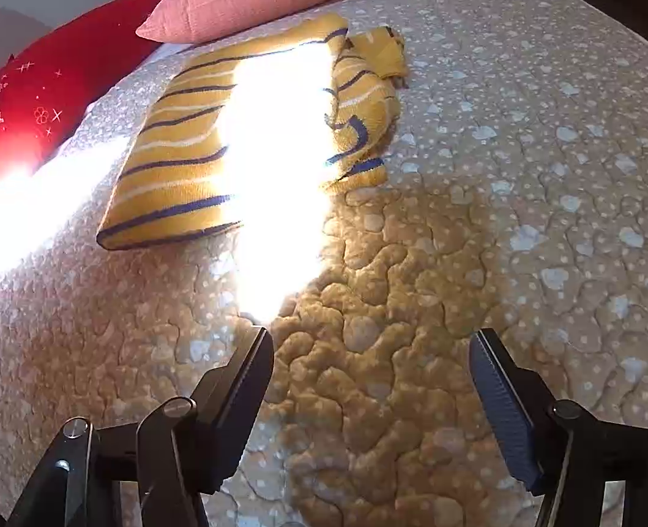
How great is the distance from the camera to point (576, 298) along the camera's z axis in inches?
5.59

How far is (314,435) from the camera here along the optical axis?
14.9 centimetres

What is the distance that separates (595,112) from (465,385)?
8.59 inches

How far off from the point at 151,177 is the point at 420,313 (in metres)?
0.19

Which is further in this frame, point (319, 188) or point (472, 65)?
point (472, 65)

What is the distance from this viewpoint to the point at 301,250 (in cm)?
21.1

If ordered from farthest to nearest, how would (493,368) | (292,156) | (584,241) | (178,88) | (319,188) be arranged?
(178,88)
(319,188)
(292,156)
(584,241)
(493,368)

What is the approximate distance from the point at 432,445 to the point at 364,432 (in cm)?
2.8

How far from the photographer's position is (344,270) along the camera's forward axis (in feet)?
0.64

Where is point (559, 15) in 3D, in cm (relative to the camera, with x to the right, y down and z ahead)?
(27.8, -29.8, 31.4)

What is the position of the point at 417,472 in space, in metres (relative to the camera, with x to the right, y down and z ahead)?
(0.034, 0.082, 0.127)

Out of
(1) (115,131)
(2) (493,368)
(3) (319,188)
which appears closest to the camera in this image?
(2) (493,368)

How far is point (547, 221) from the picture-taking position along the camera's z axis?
17.0 centimetres

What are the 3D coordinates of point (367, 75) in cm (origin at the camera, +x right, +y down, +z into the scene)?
(2.7, -12.6, 22.9)

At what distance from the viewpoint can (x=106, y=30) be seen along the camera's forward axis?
638mm

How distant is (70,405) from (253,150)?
20.5 centimetres

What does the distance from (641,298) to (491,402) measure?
0.11 m

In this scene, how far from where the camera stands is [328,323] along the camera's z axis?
177 millimetres

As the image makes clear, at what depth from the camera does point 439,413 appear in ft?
0.45

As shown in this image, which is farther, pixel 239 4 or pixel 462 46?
pixel 239 4

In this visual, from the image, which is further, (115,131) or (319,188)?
(115,131)

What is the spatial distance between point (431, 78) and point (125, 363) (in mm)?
319

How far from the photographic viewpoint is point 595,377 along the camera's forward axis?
12.0cm
